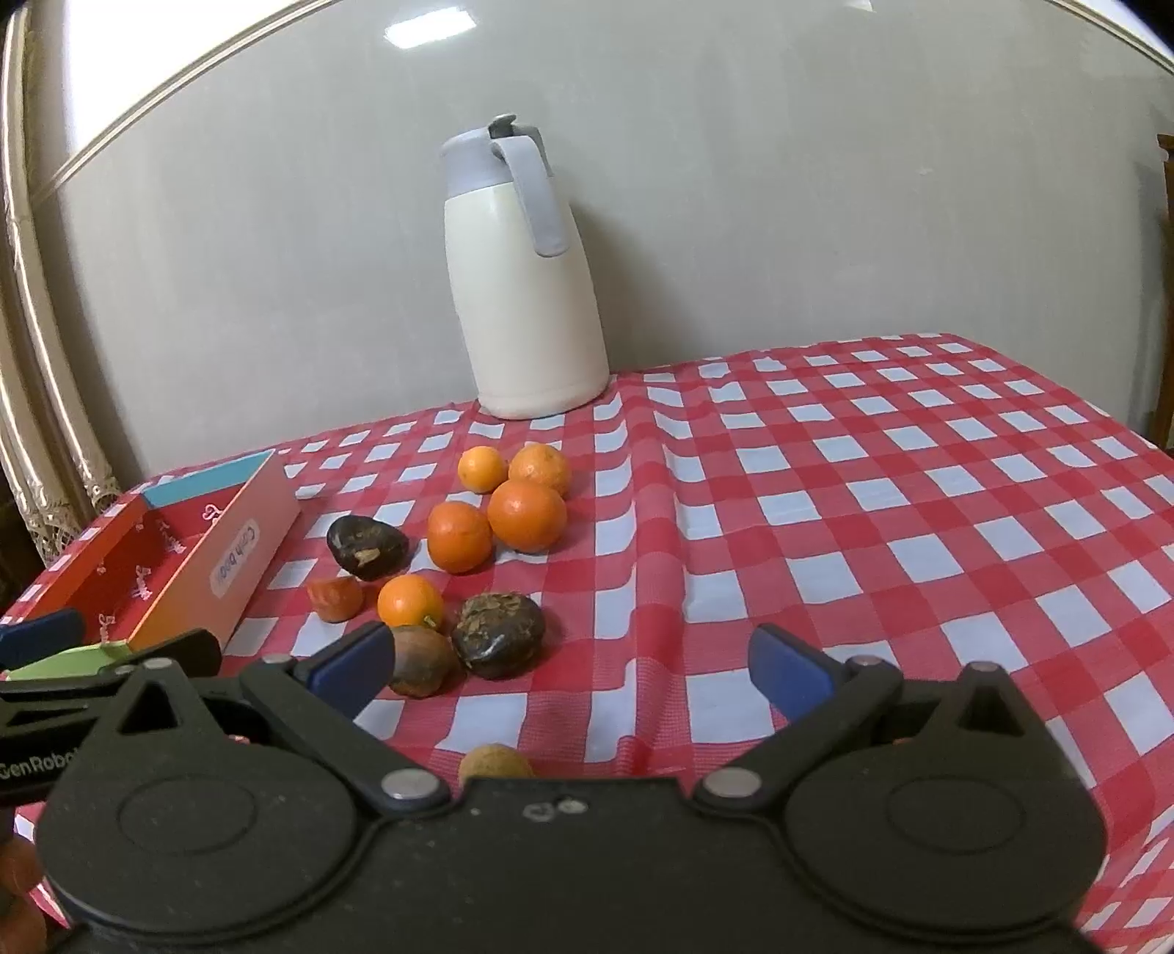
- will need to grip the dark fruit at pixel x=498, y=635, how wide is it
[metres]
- 0.040 metres
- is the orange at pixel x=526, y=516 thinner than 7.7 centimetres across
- Yes
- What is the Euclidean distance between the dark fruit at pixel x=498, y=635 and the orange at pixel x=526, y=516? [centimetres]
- 8.3 centimetres
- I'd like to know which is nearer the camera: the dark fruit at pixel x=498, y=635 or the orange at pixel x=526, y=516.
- The dark fruit
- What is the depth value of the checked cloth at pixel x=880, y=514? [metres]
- 0.264 metres
